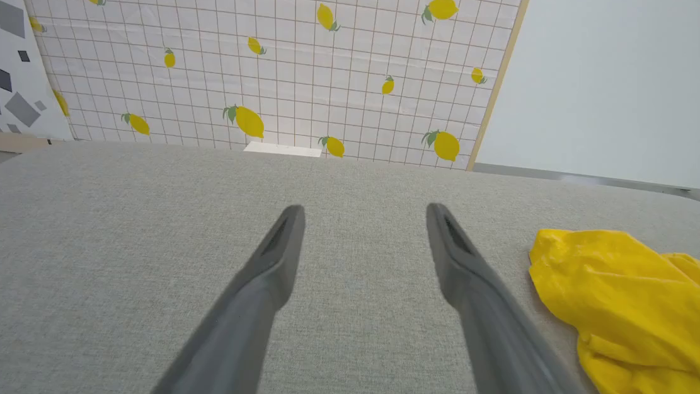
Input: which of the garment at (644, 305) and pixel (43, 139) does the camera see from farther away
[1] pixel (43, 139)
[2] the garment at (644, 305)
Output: 1
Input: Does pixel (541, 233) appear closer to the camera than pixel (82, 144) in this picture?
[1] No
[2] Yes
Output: 2
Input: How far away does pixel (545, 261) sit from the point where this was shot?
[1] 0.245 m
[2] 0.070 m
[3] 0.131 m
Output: 1
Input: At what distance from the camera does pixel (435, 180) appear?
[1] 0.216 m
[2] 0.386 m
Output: 2
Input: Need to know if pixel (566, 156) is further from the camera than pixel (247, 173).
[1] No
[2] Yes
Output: 2
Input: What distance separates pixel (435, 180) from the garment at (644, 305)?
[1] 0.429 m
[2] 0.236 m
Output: 2
